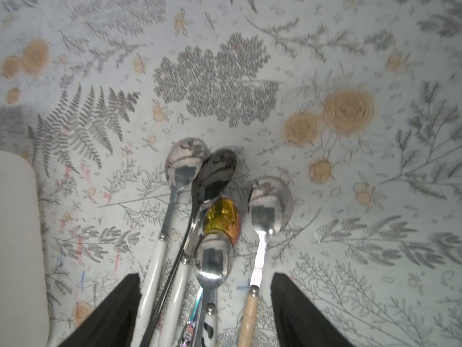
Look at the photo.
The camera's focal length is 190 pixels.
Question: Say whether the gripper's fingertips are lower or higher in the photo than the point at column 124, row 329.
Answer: Higher.

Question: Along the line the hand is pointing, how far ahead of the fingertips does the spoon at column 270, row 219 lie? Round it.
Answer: 3in.

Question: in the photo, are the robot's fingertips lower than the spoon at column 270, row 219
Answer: Yes.

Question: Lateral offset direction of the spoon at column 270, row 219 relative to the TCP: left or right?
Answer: Right.

